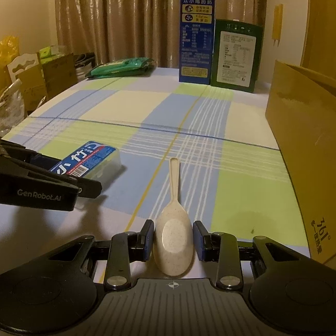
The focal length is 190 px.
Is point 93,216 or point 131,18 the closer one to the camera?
point 93,216

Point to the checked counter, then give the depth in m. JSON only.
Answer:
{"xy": [148, 108], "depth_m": 0.383}

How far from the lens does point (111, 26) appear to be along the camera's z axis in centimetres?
120.4

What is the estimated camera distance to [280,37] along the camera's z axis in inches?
27.17

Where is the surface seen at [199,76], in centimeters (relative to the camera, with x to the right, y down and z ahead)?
(8.8, -26.4, 50.4)

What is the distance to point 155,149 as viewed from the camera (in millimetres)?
277

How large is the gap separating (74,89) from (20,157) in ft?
1.55

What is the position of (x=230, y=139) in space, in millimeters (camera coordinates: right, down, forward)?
(100, -46, 296)

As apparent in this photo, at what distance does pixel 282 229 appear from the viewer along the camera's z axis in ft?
0.55

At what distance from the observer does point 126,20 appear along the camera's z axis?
3.880ft

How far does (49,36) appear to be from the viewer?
131.2 cm

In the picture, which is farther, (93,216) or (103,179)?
(103,179)

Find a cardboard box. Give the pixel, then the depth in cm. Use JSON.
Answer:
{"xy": [328, 145], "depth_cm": 13.6}

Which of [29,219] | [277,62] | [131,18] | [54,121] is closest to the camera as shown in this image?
[29,219]

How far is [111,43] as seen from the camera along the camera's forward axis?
1300mm

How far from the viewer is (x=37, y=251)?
14.9 cm

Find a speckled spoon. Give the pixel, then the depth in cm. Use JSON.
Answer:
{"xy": [173, 232], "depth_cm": 12.9}

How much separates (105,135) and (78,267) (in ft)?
0.91

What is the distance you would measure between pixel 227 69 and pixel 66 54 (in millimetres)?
1281

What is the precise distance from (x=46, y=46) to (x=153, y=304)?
214.0 cm
